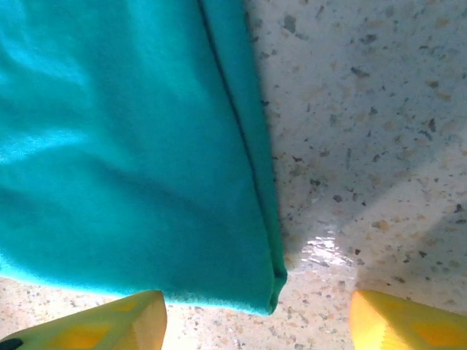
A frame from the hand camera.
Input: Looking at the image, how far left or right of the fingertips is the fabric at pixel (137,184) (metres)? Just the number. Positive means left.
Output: 0.041
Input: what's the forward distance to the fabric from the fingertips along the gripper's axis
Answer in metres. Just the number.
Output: 0.026
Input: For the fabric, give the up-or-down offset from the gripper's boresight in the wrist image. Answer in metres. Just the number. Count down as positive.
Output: -0.028
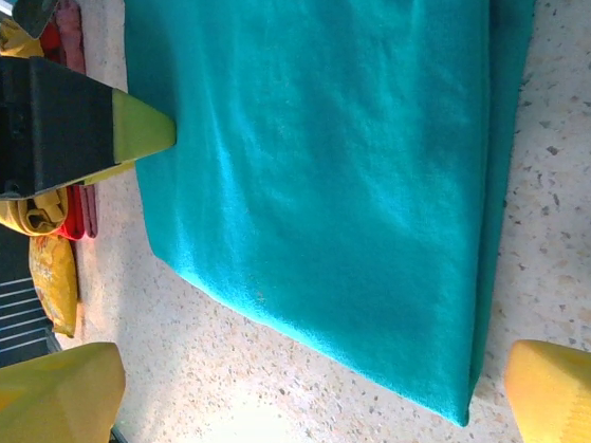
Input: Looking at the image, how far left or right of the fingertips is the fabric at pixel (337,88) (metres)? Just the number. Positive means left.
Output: -0.009
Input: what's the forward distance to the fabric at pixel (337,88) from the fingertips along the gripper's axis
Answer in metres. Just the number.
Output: 0.083
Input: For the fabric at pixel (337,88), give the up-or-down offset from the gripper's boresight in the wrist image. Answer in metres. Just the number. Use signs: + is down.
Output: -0.046
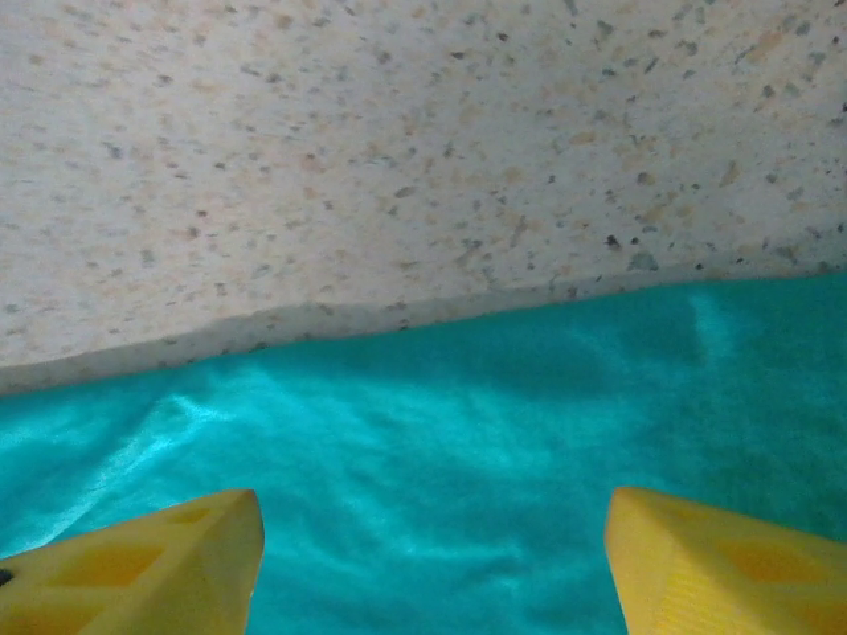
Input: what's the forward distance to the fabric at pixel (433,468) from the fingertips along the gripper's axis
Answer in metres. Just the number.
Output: 0.028
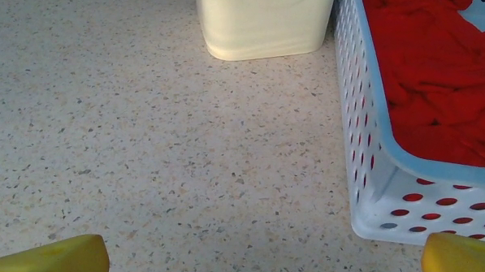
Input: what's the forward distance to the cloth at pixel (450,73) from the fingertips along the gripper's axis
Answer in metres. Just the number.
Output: 0.164
